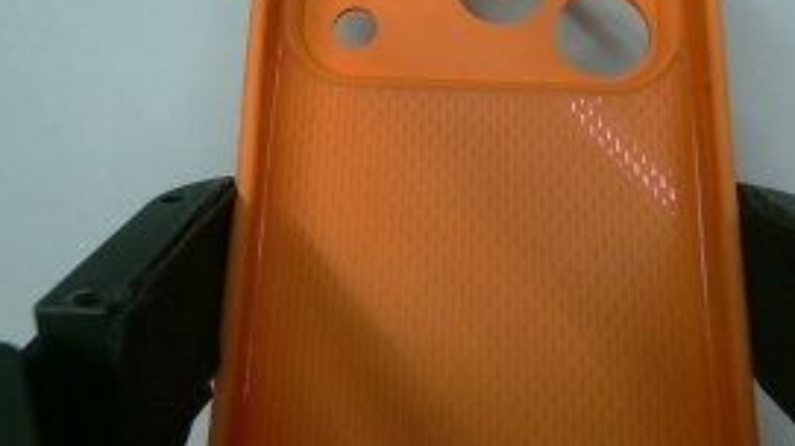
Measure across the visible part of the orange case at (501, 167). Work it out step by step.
Real size ≈ 6.7 cm
Edge pixels: (238, 166), (731, 169)
Apparent size = √((731 - 238)² + (169 - 166)²) = 493 px
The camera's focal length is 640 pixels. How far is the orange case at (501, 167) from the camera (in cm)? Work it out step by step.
Distance from the camera = focal length · real size / apparent size = 640 · 6.7 / 493 = 8.7 cm
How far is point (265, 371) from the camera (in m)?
0.09
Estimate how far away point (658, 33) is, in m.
0.10
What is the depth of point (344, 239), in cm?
9.0
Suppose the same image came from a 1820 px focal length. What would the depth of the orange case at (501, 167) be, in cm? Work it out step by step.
Distance from the camera = focal length · real size / apparent size = 1820 · 6.7 / 493 = 24.7 cm
